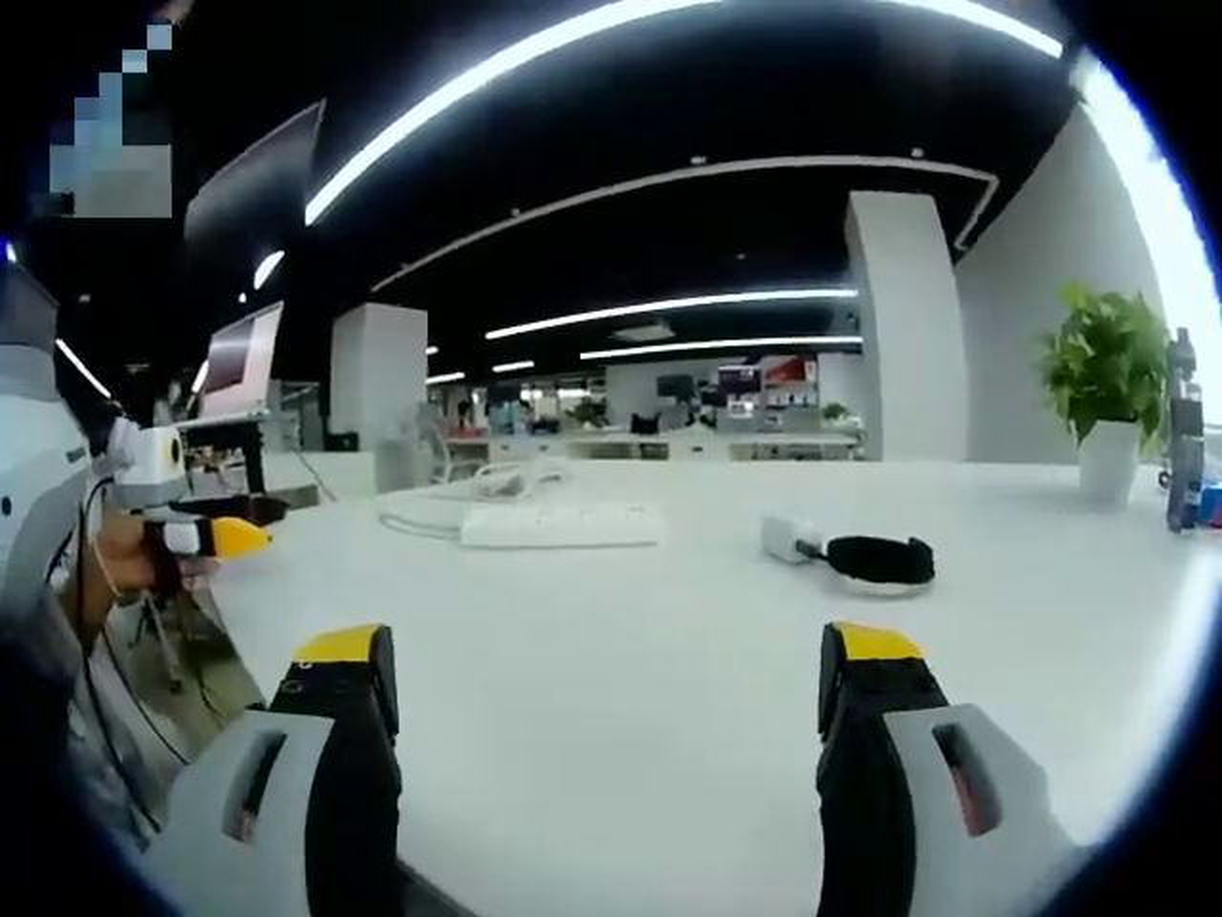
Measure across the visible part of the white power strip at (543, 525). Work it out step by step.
Real size: about 20.5 cm
Edge pixels: (463, 525), (663, 525)
Size in pixels = 663 - 463 = 200 px
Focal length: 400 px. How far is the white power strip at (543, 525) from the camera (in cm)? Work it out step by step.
Distance from the camera = focal length * real size / size in pixels = 400 * 20.5 / 200 = 41.0 cm
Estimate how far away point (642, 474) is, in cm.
92.4
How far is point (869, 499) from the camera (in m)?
0.504
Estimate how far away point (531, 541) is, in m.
0.399
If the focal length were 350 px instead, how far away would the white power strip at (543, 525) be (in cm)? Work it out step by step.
Distance from the camera = focal length * real size / size in pixels = 350 * 20.5 / 200 = 35.9 cm
